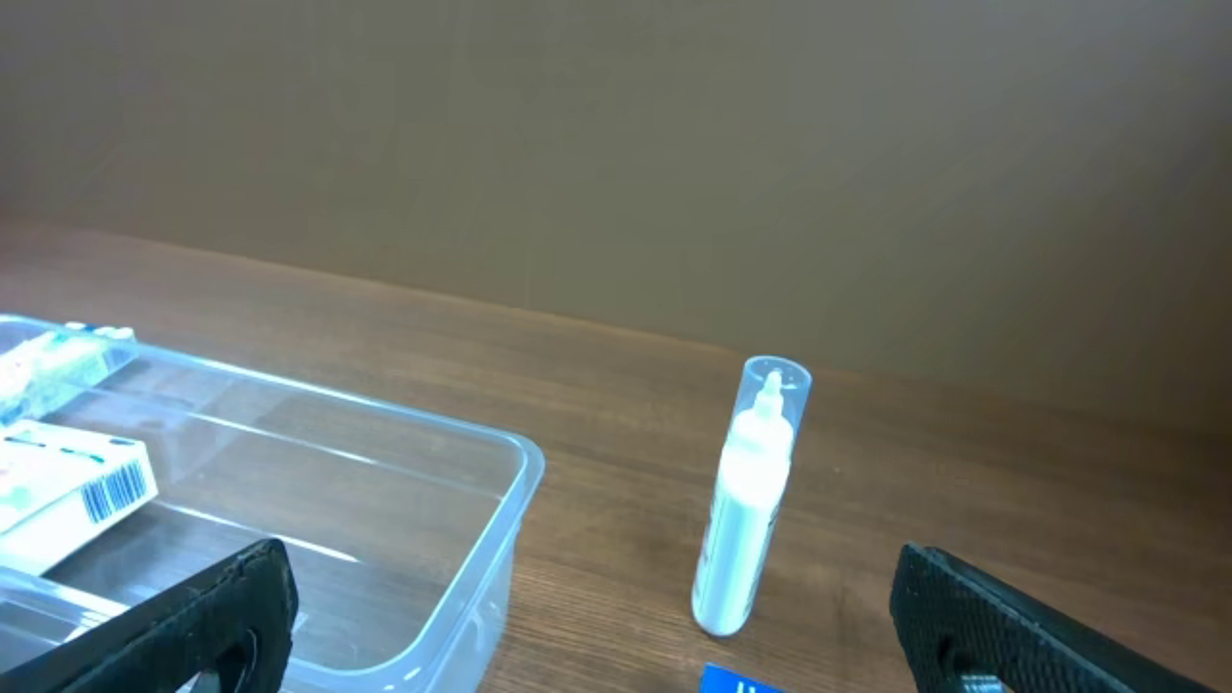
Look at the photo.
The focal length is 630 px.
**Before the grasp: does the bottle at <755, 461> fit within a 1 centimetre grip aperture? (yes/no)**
No

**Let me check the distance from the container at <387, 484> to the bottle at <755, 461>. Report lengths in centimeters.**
The distance is about 17.7 centimetres.

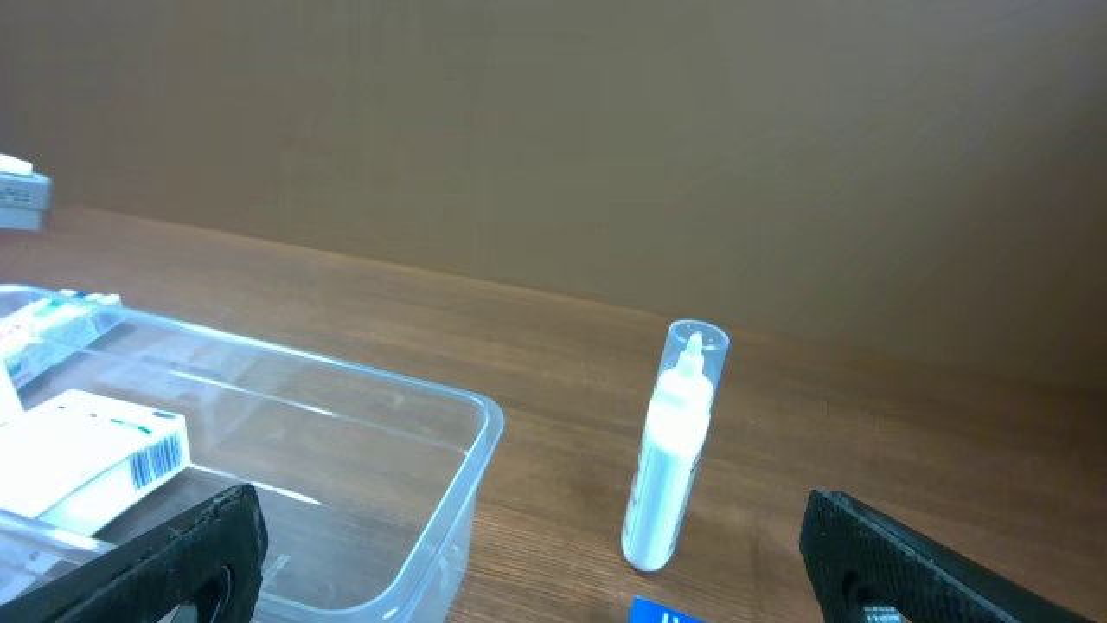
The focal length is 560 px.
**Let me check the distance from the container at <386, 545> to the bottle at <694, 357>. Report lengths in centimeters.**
The distance is about 19.4 centimetres.

